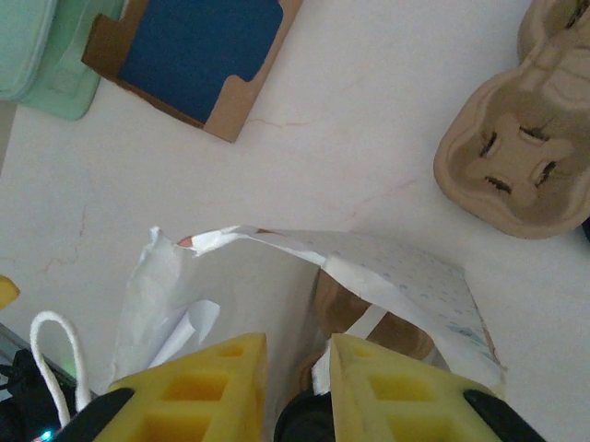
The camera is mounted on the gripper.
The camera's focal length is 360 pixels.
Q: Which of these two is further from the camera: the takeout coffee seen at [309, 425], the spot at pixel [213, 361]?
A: The takeout coffee seen at [309, 425]
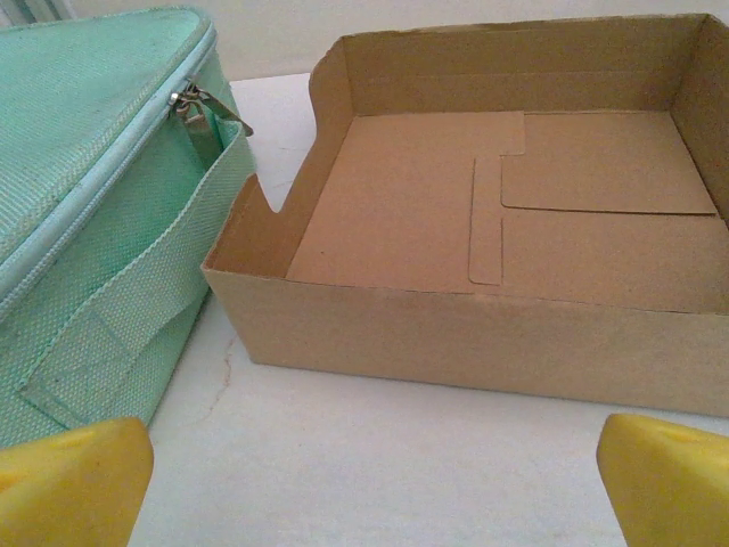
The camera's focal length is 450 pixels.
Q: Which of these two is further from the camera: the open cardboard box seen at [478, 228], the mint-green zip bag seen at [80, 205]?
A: The open cardboard box
